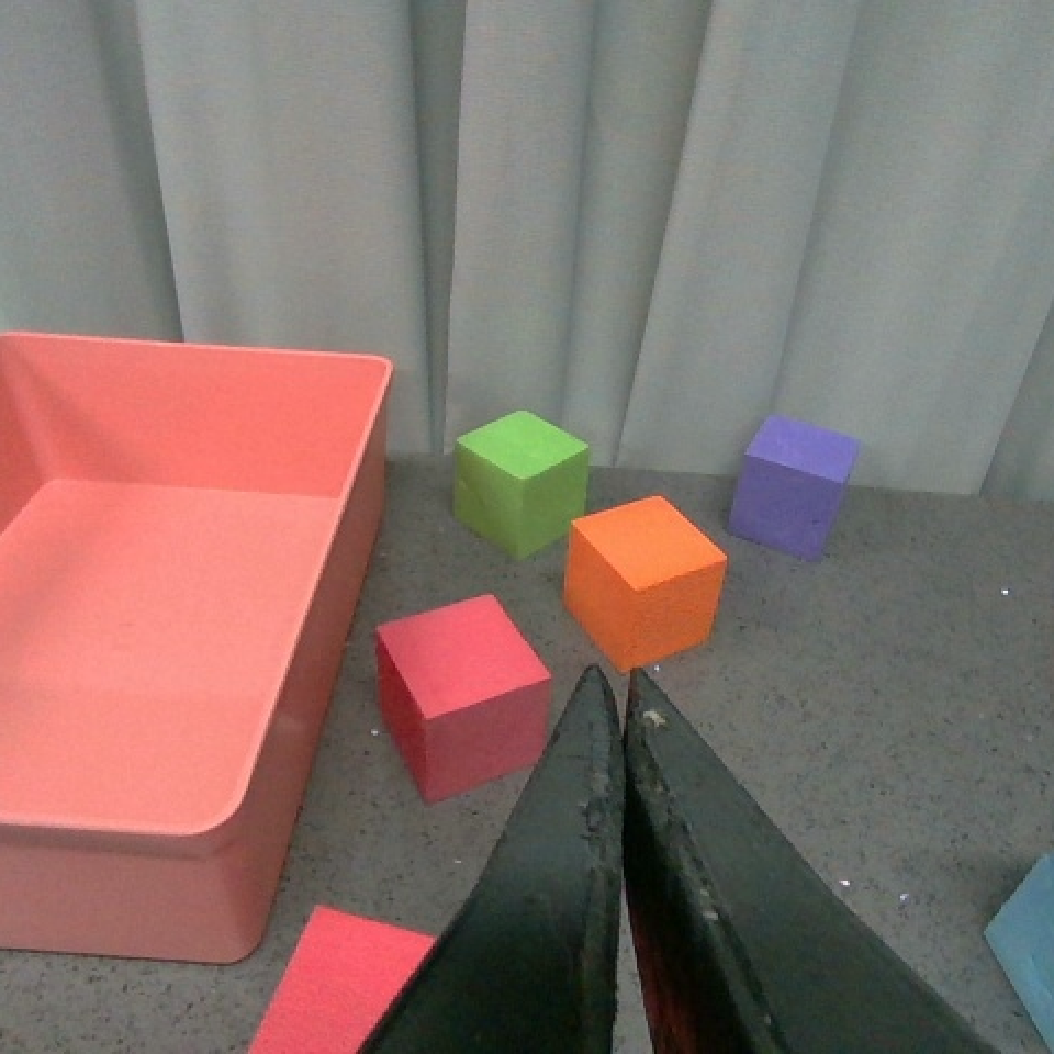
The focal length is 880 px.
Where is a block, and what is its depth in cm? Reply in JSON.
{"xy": [642, 587], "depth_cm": 43.4}
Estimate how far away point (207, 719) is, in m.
0.43
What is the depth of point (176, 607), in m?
0.49
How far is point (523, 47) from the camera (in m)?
0.47
